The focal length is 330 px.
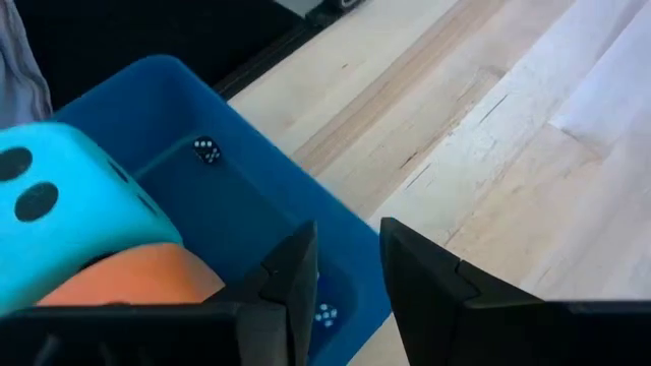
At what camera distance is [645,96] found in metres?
0.24

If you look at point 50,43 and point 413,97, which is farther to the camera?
point 50,43

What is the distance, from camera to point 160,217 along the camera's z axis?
0.582 feet

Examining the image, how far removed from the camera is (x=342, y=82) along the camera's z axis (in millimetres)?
260

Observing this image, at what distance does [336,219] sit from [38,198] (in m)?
0.12

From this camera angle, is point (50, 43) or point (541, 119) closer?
point (541, 119)

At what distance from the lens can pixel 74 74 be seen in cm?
27.2

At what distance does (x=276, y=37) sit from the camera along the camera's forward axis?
0.934ft

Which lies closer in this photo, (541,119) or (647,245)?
(647,245)

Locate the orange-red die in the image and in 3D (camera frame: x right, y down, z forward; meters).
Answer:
(137, 280), at (-0.066, 0.035, 0.116)

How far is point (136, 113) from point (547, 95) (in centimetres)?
28.9

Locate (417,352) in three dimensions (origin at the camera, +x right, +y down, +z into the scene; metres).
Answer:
(0.022, 0.040, 0.076)

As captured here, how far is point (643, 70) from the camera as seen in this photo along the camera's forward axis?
25.6cm

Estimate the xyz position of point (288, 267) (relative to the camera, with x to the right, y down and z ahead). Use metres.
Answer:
(-0.008, 0.019, 0.071)

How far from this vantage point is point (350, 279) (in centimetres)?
19.2

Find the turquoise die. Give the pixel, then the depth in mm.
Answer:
(61, 207), 129 mm

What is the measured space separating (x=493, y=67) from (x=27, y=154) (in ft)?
0.99

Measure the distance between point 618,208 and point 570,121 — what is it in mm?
69

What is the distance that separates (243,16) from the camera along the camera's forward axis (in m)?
0.30
